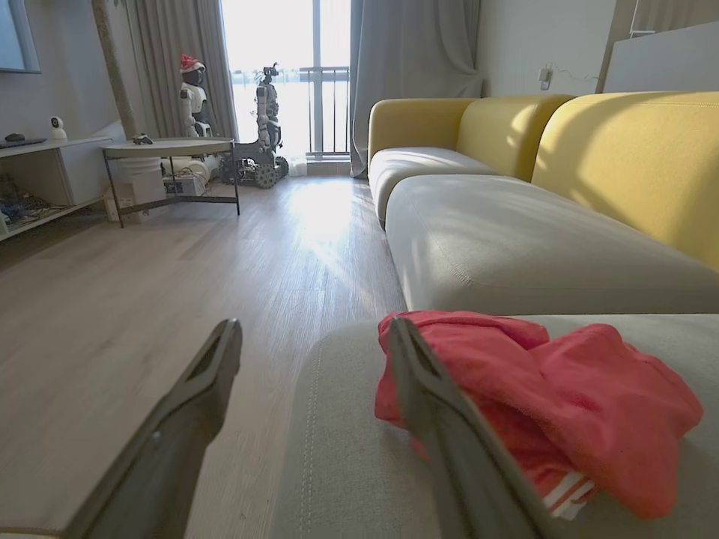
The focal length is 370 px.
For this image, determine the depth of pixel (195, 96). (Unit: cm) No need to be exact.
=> 307
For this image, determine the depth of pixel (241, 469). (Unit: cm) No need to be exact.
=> 69
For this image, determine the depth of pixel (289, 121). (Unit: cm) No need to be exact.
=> 383
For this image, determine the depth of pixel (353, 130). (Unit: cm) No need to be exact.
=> 359
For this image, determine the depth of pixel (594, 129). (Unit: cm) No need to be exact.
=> 126
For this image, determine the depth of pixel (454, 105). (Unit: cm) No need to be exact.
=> 273
